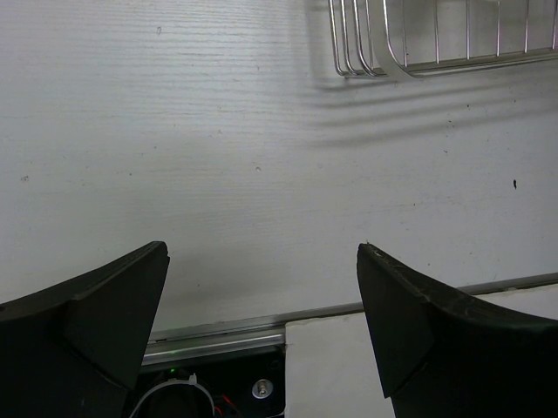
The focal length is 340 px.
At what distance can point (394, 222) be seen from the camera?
1.052ft

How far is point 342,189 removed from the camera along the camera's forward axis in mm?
301

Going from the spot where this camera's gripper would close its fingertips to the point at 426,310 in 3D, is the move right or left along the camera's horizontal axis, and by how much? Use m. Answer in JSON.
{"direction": "right", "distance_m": 0.043}

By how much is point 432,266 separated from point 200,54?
0.943ft

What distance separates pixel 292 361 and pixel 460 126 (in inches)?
10.66

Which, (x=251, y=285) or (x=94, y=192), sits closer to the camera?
(x=94, y=192)

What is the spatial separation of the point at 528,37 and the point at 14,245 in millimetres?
474

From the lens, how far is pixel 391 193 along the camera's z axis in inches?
12.36

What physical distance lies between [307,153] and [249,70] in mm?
80

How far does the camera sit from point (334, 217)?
0.999 ft

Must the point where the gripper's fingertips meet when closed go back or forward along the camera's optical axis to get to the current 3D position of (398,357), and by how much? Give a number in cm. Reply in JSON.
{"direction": "back", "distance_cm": 4.7}

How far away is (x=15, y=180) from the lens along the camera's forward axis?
23.9 centimetres

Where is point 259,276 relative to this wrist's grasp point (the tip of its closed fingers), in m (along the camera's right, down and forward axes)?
(-0.006, 0.039, 0.149)

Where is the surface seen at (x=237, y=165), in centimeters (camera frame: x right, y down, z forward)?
(-2.8, -3.8, 27.5)

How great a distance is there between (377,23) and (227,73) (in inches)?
5.22

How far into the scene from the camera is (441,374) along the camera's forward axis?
0.076 meters

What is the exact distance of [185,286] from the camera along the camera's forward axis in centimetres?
28.4

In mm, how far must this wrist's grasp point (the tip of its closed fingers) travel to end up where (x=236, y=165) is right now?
139

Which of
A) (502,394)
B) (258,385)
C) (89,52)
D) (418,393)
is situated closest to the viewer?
(502,394)

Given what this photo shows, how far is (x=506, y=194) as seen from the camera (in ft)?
1.142

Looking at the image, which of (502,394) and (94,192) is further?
(94,192)

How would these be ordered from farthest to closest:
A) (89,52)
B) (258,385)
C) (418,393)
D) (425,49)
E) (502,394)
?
(258,385), (425,49), (89,52), (418,393), (502,394)

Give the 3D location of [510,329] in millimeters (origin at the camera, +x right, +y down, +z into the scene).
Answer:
(38, 19, 55)

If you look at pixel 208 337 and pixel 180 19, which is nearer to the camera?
pixel 180 19

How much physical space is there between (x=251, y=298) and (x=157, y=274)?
17.2 centimetres

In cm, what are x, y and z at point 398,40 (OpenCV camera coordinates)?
(10.7, -14.6, 28.8)

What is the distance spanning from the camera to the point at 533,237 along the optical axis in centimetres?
36.8
